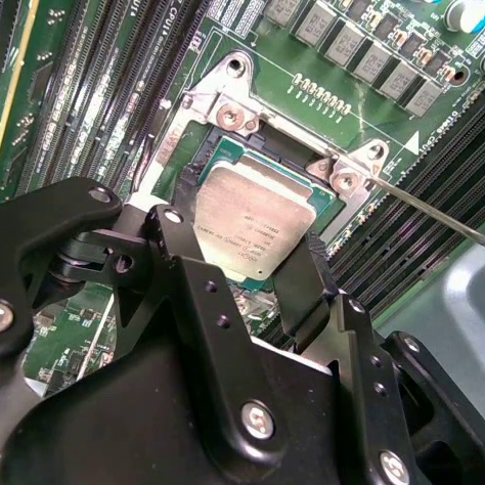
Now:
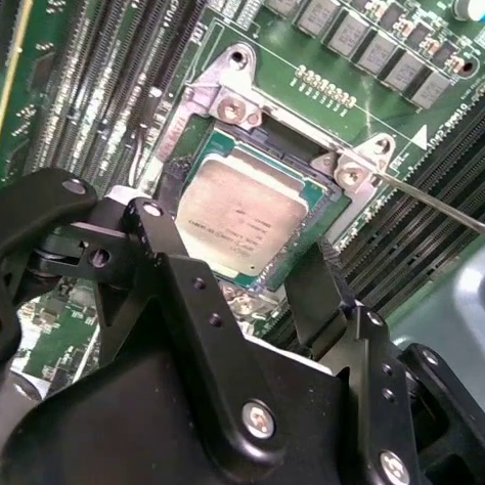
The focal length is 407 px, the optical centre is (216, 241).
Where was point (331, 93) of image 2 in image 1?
[326, 100]
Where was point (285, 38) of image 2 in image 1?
[283, 47]
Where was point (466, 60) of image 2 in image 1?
[457, 69]
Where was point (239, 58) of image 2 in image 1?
[237, 66]
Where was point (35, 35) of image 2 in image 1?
[36, 46]
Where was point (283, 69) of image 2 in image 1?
[280, 76]
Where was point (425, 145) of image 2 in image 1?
[417, 151]
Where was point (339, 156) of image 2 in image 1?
[334, 161]
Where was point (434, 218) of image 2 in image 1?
[424, 221]
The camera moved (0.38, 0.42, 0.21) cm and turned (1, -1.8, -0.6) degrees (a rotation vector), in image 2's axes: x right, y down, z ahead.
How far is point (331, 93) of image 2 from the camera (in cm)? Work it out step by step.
Same point in image 1: (326, 100)
Lens distortion: small
With the camera's turn undone = (326, 100) rotated by (-1, 1.8, 0.6) degrees = (341, 108)
Disparity in y = 108 - 93 = 15 px
Pixels from centre = 108 - 241 = -133 px
Depth = (focal length × move down - pixels from centre × move ahead) / disparity = (407 × 0.42 - (-133) × 0.21) / 15 = (170.94 - (-27.93)) / 15 = 198.87 / 15 = 13.3 cm
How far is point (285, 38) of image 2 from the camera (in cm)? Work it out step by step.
Same point in image 1: (283, 47)
Lens distortion: small
With the camera's turn undone = (283, 47) rotated by (-1, 1.8, 0.6) degrees = (298, 55)
Disparity in y = 55 - 38 = 17 px
Pixels from centre = 55 - 241 = -186 px
Depth = (focal length × move down - pixels from centre × move ahead) / disparity = (407 × 0.42 - (-186) × 0.21) / 17 = (170.94 - (-39.06)) / 17 = 210 / 17 = 12.4 cm
